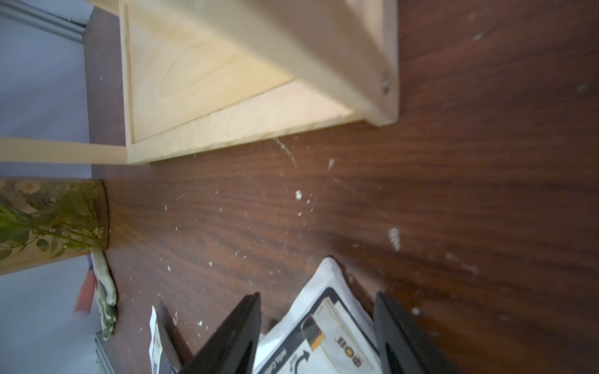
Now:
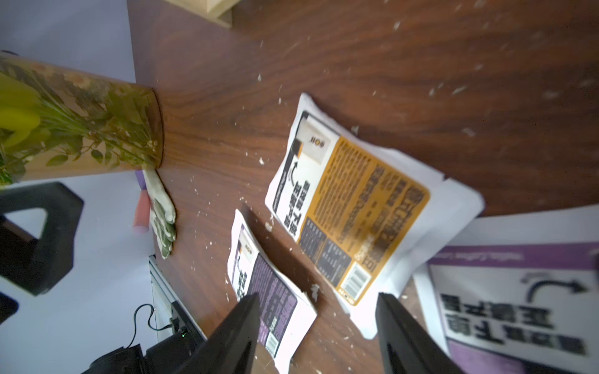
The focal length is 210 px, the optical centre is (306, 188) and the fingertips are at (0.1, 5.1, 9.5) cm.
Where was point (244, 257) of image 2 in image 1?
[156, 350]
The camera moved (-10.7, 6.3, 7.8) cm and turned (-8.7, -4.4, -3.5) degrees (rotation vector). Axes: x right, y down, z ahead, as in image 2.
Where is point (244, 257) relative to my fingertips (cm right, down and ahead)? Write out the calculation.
Same point in image 1: (156, 350)
Lens distortion: small
Without the rotation = (156, 350) rotated by (8.7, 4.4, 3.5) degrees = (184, 291)
Shift in x = 184 - 244 = -60 px
Pixels from centre = 184 - 306 = -122 px
Depth = (focal length * move right - pixels from centre * move ahead) / shift = (210 * (-10.7) - (-122) * 7.8) / (-60) = (-2247 - (-951.6)) / (-60) = -1295.4 / (-60) = 21.6 cm
Right of the camera: about -6.5 cm
Down from the camera: about 6.7 cm
Offset = (right, down, depth) - fingertips = (-6.5, 6.7, 21.6) - (0.1, 5.1, 9.5) = (-6.6, 1.6, 12.1) cm
Would closing now pinch that exact spot? no
